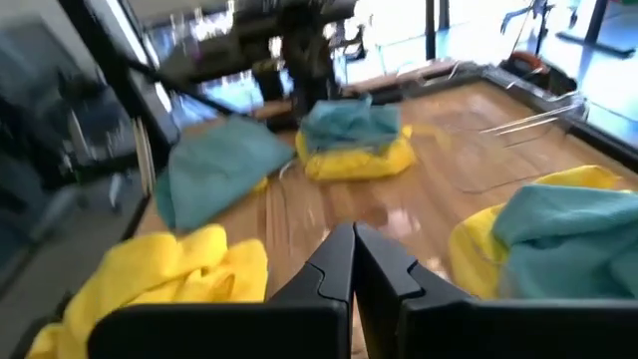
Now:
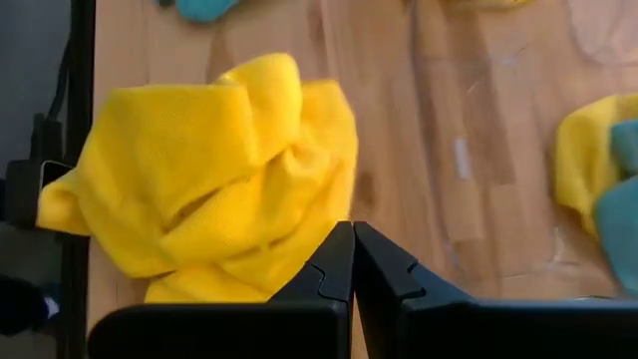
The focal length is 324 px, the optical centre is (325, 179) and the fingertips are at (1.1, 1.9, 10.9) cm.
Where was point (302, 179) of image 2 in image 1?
[199, 282]
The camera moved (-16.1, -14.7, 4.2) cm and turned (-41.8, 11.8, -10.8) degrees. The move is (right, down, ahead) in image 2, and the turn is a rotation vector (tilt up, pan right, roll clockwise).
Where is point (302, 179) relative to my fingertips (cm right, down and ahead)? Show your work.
Same point in image 1: (199, 282)
Lens distortion: small
With the camera's turn undone = (199, 282) rotated by (41.8, -11.8, 10.8) degrees = (103, -9)
Parallax in x = 103 − 302 = -199 px
Pixels from centre = 103 − 325 = -222 px
Depth = (focal length × move right − pixels from centre × move ahead) / parallax = (324 × (-16.1) − (-222) × 4.2) / (-199) = (-5216.4 − (-932.4)) / (-199) = -4284 / (-199) = 21.5 cm
Right of the camera = (x − centre x) × depth / focal length = (302 − 325) × 21.5 / 324 = -1.5 cm
Down from the camera = (y − centre y) × depth / focal length = (179 − 179) × 21.5 / 324 = 0.0 cm
Offset = (right, down, depth) − fingertips = (-1.5, 0.0, 21.5) − (1.1, 1.9, 10.9) = (-2.6, -1.9, 10.6) cm
Is that point where the fingertips would close? no
